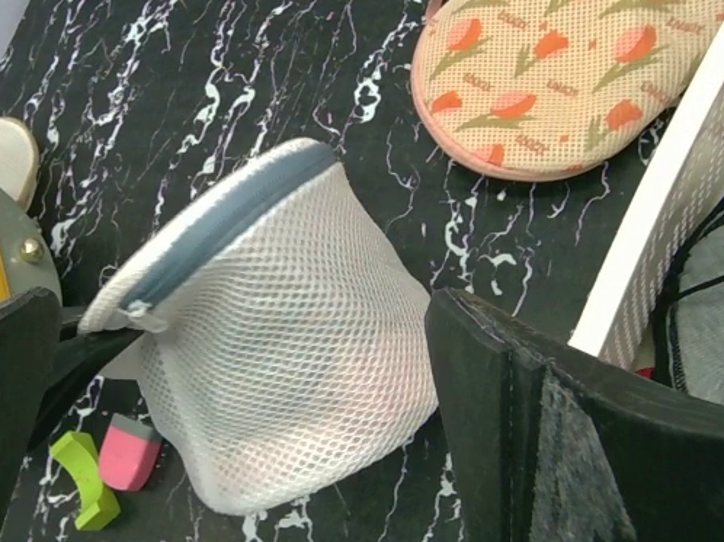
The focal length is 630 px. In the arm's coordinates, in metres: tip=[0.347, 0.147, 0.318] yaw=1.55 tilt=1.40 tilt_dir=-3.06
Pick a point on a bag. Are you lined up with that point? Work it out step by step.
Bag: pixel (298, 323)
Spot straight below the gripper: (495, 457)
Error right in the image ~ -0.037 m
Error up in the image ~ 0.034 m
Image right, in the arm's axes = (cos(yaw), sin(yaw)) = (cos(1.55), sin(1.55)) = (0.021, 1.000)
Image up, in the arm's axes = (-sin(yaw), cos(yaw)) = (-1.000, 0.021)
Move = error right * image right + error up * image up = -0.037 * (0.021, 1.000) + 0.034 * (-1.000, 0.021) = (-0.035, -0.036) m
Goal = tip + move = (0.347, 0.147) + (-0.035, -0.036) = (0.312, 0.111) m
Distance to move = sqrt((-0.035)**2 + (-0.036)**2) = 0.050 m
Lined up (within 0.02 m)? 0.050 >= 0.02, so no
